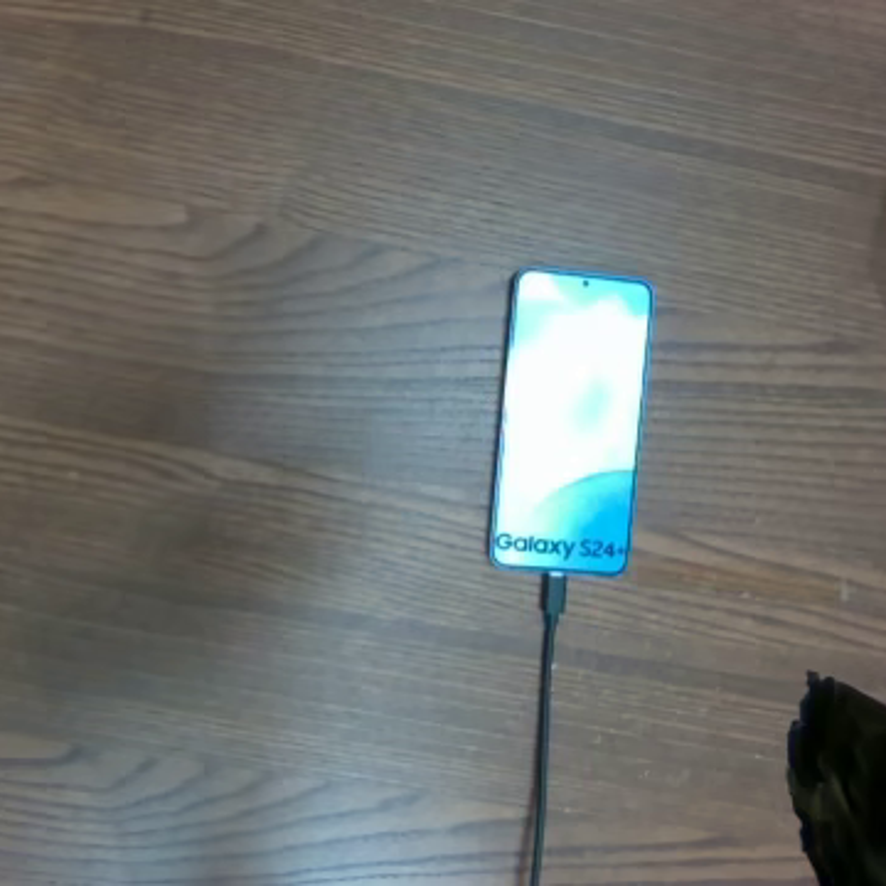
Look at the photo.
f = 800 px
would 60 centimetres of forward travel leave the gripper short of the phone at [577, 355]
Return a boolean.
False
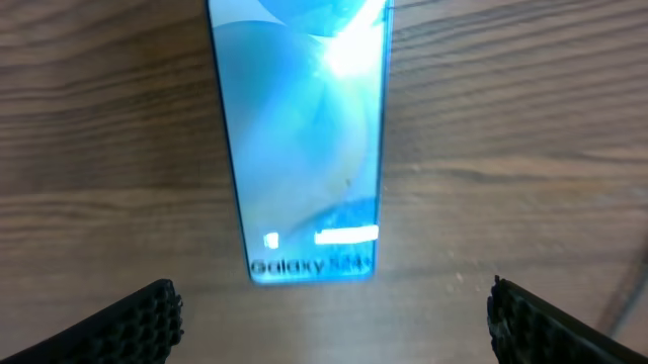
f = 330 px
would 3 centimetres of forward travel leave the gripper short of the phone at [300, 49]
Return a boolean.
True
